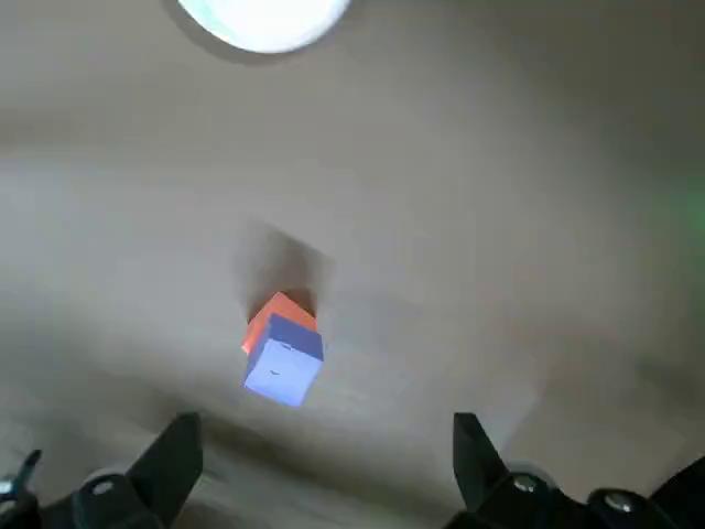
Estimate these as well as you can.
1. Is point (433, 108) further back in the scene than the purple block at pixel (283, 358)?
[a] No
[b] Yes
b
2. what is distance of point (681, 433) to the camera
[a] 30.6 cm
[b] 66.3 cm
b
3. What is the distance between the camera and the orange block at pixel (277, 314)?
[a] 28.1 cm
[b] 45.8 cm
b
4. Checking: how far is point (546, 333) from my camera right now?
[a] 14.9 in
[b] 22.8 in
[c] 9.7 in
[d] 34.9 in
b
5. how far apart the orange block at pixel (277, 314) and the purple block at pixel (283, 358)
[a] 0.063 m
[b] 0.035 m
a
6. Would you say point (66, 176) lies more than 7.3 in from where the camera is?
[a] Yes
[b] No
a
